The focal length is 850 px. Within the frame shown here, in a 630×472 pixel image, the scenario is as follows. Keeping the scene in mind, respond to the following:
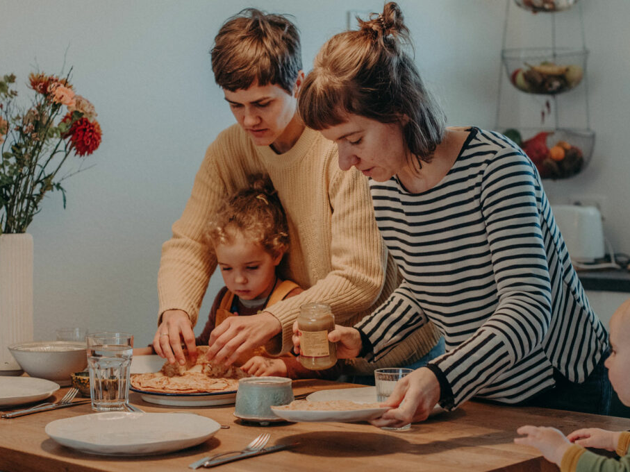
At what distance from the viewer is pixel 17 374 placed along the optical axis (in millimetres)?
1835

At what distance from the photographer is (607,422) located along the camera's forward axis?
135 cm

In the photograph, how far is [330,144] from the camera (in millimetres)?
1800

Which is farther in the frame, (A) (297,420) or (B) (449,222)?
(B) (449,222)

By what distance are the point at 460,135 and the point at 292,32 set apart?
501 mm

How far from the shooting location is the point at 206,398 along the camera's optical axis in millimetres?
1477

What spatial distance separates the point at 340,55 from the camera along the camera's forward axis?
1.36 m

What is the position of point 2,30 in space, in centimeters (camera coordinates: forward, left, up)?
(202, 74, 48)

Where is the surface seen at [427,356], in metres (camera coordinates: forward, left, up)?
(1.85, -0.24, -0.26)

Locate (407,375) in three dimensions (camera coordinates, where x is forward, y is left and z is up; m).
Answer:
(1.26, -0.14, -0.21)

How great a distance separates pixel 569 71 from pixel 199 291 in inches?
79.1

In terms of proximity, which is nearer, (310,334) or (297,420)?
(297,420)

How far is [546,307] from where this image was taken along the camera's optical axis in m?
1.30

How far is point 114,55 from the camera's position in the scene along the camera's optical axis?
88.7 inches

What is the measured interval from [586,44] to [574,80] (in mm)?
234

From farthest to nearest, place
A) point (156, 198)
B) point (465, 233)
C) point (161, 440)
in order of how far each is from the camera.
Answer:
point (156, 198), point (465, 233), point (161, 440)

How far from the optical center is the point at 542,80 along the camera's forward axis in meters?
3.29

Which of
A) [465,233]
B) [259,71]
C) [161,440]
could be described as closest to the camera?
[161,440]

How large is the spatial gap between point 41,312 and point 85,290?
0.13m

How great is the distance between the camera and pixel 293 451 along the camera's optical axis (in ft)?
3.93

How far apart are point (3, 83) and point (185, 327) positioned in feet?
2.15

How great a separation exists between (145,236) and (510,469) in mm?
1481
